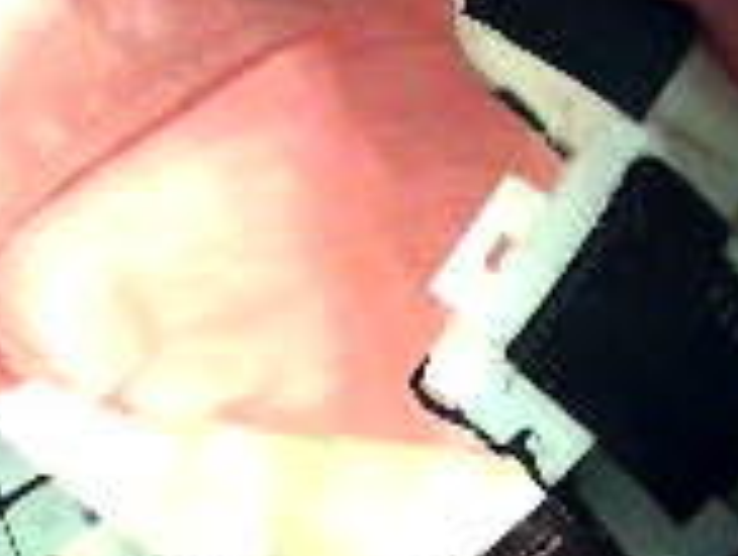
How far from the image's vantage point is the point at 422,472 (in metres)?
0.203

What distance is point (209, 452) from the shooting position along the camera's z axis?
0.826 feet

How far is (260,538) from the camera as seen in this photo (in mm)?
251

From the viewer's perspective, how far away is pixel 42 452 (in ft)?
1.167

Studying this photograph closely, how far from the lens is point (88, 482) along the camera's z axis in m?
0.327

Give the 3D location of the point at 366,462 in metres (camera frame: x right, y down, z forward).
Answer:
(0.001, 0.110, 0.213)

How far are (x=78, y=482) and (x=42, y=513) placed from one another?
1866mm

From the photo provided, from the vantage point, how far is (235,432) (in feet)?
0.790

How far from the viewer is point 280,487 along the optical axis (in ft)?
0.774

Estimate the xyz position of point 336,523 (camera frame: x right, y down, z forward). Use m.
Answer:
(-0.019, 0.166, 0.226)

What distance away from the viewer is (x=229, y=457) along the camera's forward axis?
246 millimetres

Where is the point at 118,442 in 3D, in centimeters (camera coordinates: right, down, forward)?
(-23.6, 14.5, 28.9)

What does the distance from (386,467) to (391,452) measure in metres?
0.012

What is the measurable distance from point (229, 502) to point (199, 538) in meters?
0.080

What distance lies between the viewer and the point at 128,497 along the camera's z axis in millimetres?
303
